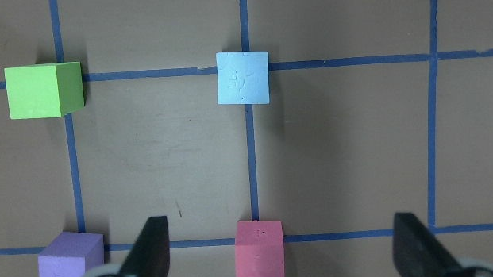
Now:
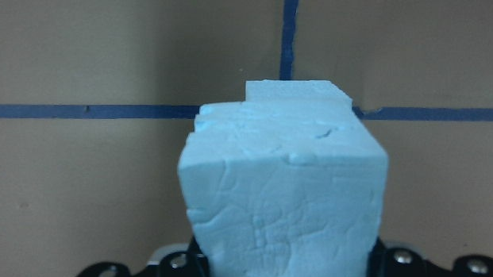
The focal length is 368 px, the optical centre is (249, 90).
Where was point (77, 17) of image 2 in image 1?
[320, 12]
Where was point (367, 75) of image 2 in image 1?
[478, 31]
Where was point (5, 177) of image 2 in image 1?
[276, 105]
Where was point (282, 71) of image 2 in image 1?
[430, 32]
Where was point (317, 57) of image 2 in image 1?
[450, 23]
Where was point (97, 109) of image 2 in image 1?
[329, 62]
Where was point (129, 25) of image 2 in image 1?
[347, 14]
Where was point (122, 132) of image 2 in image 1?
[342, 74]
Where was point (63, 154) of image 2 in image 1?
[310, 89]
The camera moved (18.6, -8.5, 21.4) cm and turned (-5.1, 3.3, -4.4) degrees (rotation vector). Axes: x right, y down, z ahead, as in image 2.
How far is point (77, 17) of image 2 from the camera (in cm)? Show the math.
Same point in image 1: (320, 12)
Lens distortion: small
Without the rotation = (320, 12) rotated by (5.1, -3.3, 4.4) degrees = (307, -17)
Disparity in x = 307 - 77 = 230 px
Pixels from centre = 307 - 249 = 58 px
Depth = (focal length * move right - pixels from centre * move ahead) / disparity = (368 * 18.6 - 58 * 21.4) / 230 = (6844.8 - 1241.2) / 230 = 5603.6 / 230 = 24.4 cm
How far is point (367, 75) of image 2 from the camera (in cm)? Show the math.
Same point in image 1: (478, 31)
Lens distortion: small
Without the rotation = (478, 31) rotated by (5.1, -3.3, 4.4) degrees = (458, 16)
Disparity in x = 458 - 367 = 91 px
Pixels from centre = 458 - 249 = 209 px
Depth = (focal length * move right - pixels from centre * move ahead) / disparity = (368 * 18.6 - 209 * 21.4) / 91 = (6844.8 - 4472.6) / 91 = 2372.2 / 91 = 26.1 cm
